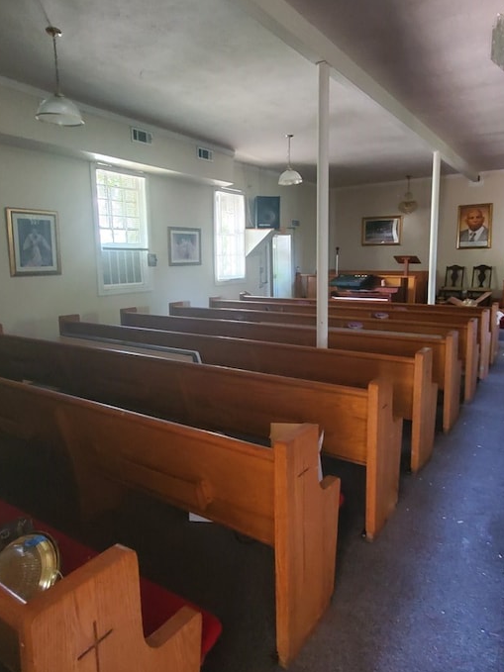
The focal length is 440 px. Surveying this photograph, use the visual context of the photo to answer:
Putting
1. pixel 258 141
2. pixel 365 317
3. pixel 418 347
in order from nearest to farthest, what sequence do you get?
pixel 418 347, pixel 365 317, pixel 258 141

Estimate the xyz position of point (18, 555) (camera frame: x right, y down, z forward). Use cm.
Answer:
(-54, 51, 105)

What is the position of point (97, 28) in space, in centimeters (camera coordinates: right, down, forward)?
(-98, -196, 279)

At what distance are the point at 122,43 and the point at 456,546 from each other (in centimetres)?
357

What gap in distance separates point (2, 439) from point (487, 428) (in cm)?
310

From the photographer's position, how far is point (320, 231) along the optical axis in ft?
11.1

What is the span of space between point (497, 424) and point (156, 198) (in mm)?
4383

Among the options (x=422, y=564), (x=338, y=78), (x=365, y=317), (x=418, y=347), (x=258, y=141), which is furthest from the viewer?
(x=258, y=141)

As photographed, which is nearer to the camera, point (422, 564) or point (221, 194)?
point (422, 564)

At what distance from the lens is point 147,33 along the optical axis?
2856 millimetres

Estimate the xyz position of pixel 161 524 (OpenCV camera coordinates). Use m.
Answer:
(-0.42, 0.88, 2.10)

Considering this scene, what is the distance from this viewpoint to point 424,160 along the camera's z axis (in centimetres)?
708

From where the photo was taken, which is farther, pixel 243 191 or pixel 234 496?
pixel 243 191

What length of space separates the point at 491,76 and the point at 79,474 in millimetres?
4401

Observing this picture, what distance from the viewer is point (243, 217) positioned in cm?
703

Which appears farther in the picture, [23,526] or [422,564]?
[422,564]

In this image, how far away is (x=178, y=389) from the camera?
227cm

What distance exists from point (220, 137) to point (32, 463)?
448 cm

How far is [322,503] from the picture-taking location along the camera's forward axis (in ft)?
4.67

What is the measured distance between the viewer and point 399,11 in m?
2.67

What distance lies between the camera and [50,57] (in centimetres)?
321

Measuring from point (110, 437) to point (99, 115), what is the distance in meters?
3.82

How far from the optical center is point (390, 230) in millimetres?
9463
